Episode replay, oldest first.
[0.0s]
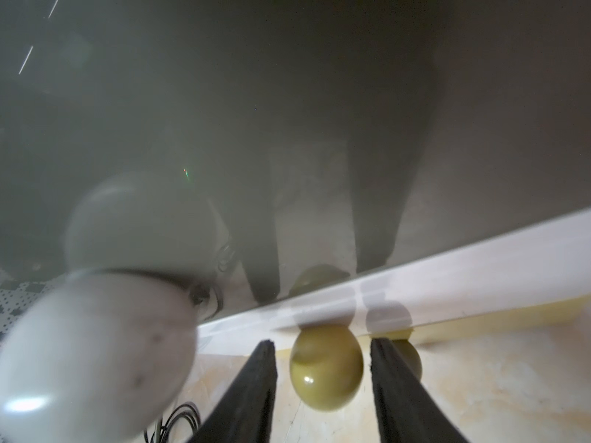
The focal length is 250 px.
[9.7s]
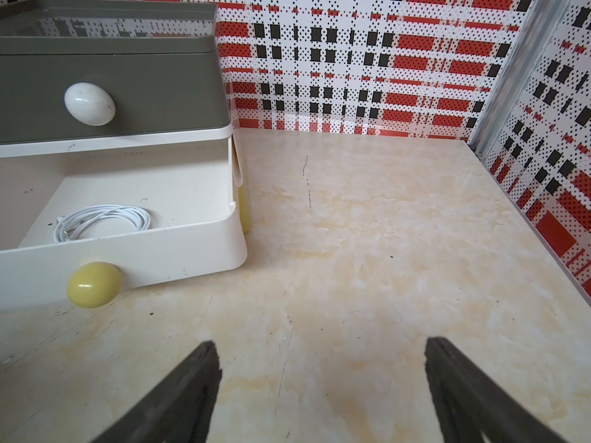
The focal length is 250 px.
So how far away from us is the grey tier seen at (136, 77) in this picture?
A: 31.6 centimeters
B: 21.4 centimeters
B
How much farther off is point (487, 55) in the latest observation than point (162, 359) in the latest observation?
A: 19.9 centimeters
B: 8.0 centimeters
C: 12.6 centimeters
A
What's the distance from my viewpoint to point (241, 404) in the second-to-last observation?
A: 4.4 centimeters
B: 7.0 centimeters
B
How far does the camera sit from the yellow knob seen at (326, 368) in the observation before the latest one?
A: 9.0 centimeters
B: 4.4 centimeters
A
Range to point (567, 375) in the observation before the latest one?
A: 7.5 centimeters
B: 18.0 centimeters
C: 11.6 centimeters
C
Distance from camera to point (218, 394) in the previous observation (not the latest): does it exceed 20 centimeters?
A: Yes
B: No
A
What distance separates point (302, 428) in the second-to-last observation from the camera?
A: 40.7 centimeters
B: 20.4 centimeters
B
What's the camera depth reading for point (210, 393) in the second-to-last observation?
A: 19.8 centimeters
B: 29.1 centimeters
B
